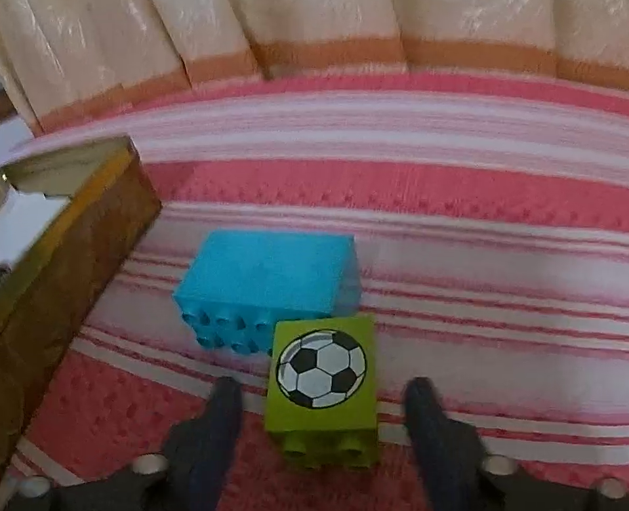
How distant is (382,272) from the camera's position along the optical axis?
17.8 cm

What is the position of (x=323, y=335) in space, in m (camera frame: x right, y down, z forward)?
(0.003, 0.024, 0.121)

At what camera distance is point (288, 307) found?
0.13m

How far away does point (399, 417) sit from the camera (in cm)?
12.7

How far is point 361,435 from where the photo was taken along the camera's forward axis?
0.10m

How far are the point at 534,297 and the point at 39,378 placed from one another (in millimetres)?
232

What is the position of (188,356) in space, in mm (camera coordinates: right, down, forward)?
(-54, 42, 161)

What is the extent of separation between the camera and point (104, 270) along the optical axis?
20.2cm

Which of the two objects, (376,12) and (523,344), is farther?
(376,12)

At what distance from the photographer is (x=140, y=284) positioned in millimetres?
202

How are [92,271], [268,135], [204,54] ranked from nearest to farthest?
[92,271] < [268,135] < [204,54]

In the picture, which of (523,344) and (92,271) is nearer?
(523,344)

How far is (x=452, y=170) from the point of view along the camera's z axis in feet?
0.74

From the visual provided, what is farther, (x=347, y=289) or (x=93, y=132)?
(x=93, y=132)

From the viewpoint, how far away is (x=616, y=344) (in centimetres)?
12.6

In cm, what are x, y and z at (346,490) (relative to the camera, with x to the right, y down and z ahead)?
(1.0, 7.4, 11.2)

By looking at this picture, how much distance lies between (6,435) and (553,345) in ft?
0.80

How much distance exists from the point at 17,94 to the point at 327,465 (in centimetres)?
67.8

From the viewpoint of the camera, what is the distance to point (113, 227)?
207 mm

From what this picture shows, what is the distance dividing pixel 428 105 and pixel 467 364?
0.23 metres

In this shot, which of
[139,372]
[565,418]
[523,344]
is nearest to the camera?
[565,418]

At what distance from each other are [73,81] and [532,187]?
0.55 m

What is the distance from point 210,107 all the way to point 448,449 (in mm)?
383
